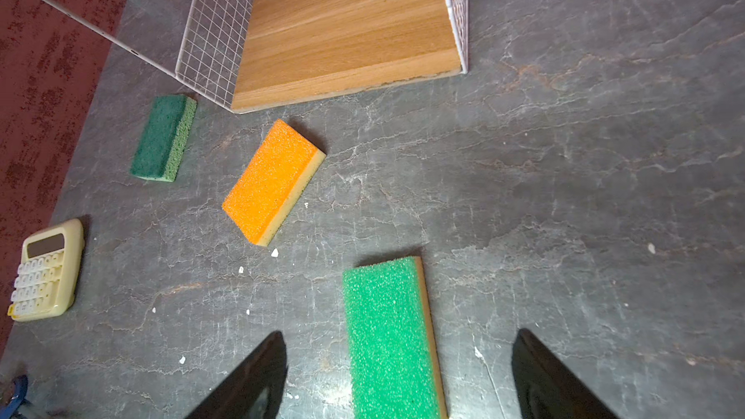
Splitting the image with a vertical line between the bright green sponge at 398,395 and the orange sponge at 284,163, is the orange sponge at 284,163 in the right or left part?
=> left
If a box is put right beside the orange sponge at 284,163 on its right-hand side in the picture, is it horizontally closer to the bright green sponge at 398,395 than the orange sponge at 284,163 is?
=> yes
